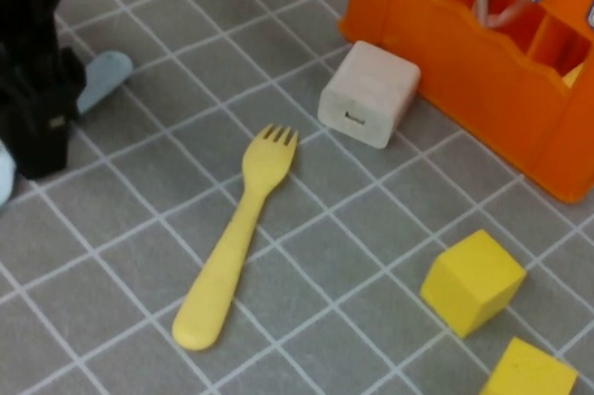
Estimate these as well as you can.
If the image were rotated 180 degrees in its own plane, which side of the yellow handle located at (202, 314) would the yellow cube located at (474, 280) be on, right or left?
A: right
B: left
B
Sweeping the yellow cube located at (474, 280) away from the yellow handle means moving it which way in the image, right or left?
A: left
B: right
B
